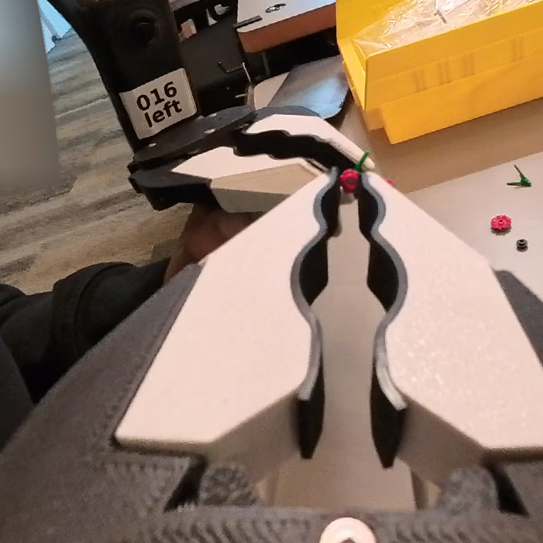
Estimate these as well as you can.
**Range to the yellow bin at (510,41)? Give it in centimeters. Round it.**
38 cm

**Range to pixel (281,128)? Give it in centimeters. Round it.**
22 cm

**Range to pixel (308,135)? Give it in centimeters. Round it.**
20 cm

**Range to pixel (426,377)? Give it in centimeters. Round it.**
7 cm

